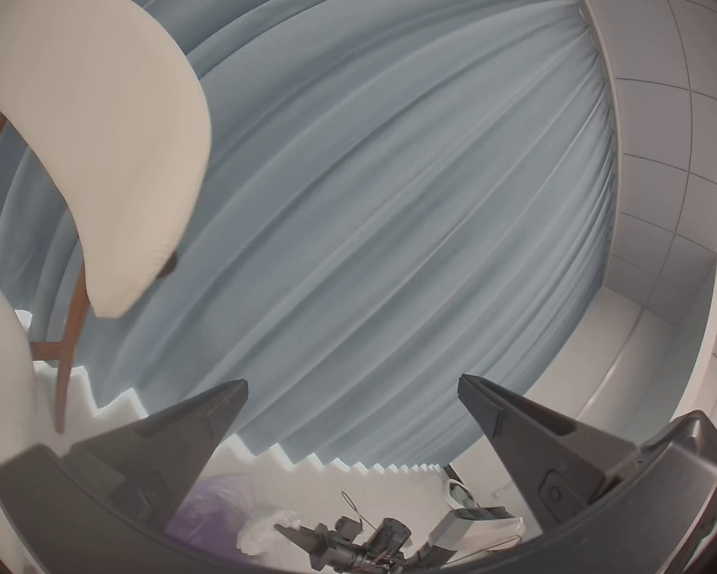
camera distance difference pixel <363, 473> vs pixel <278, 447>	30.8 centimeters.
how much farther pixel <431, 225> is than pixel <206, 375>	11.3 centimeters.
Euclidean distance pixel <278, 447> to pixel <324, 261>	88.4 centimeters.
